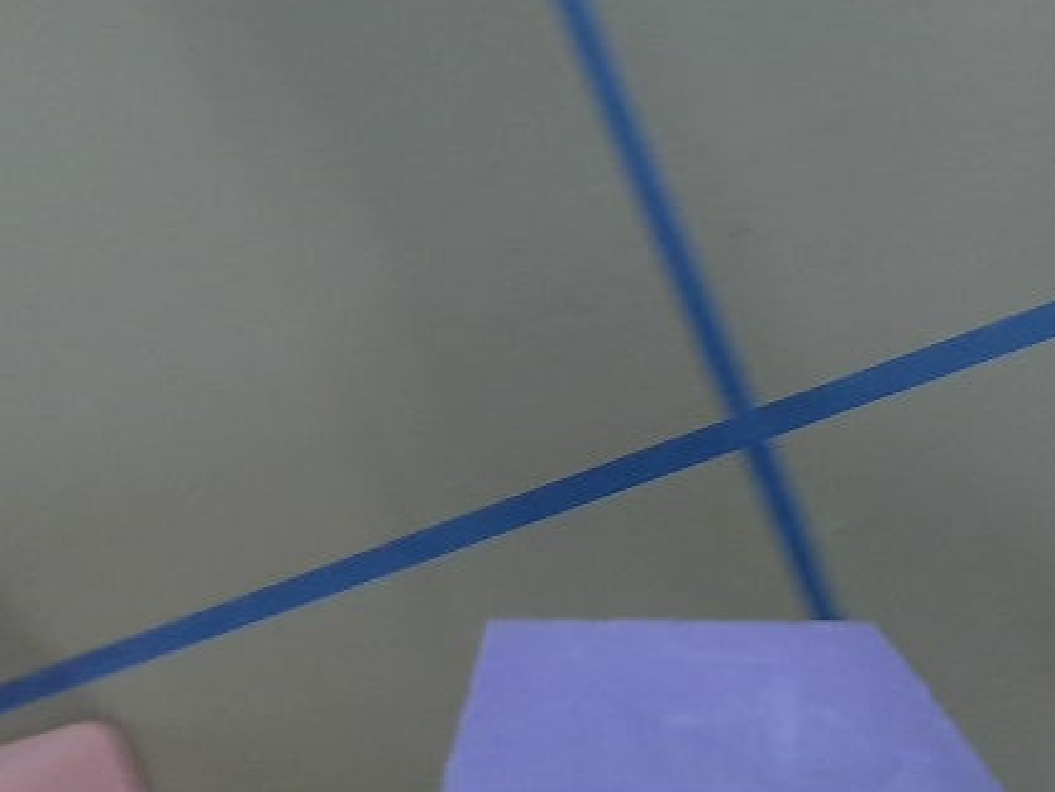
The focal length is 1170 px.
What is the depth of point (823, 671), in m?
0.133
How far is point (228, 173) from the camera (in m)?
0.396
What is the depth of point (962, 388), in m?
0.356
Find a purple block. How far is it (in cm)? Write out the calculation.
Position in the image: (621, 747)
Edges: (456, 748), (967, 748)
Size in pixels = 967 − 456 = 511 px
Real size ≈ 5.1 cm
Distance = focal length × real size / size in pixels = 1170 × 5.1 / 511 = 11.7 cm
